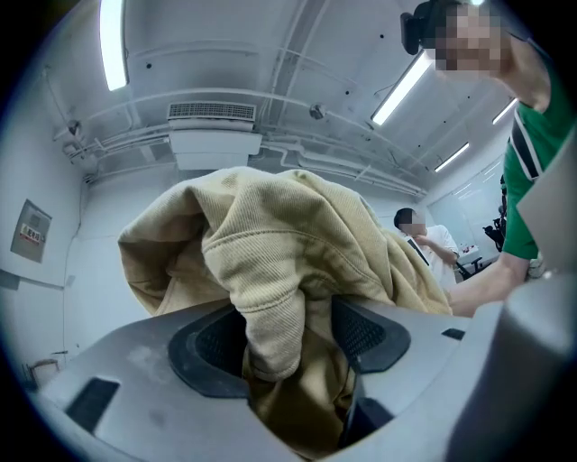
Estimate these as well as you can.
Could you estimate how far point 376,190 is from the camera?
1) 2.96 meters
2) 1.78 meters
1) 2.96 meters
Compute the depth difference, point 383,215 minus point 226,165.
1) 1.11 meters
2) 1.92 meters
1) 1.11 meters
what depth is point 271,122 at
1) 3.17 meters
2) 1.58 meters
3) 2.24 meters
2) 1.58 meters
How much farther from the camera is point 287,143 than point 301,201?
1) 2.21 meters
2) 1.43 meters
2) 1.43 meters
